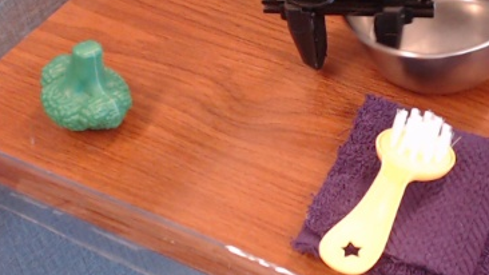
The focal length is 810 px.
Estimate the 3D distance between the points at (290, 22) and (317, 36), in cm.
2.4
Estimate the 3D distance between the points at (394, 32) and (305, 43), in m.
0.055
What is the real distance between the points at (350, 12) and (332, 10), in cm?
1.1
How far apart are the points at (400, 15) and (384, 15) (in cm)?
0.9
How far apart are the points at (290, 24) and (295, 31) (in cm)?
0.5
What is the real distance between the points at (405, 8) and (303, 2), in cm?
5.8
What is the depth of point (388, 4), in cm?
45.5
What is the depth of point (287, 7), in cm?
46.2
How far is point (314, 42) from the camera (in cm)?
48.0
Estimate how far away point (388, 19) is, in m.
0.458
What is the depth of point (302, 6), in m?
0.462
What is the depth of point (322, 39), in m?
0.503
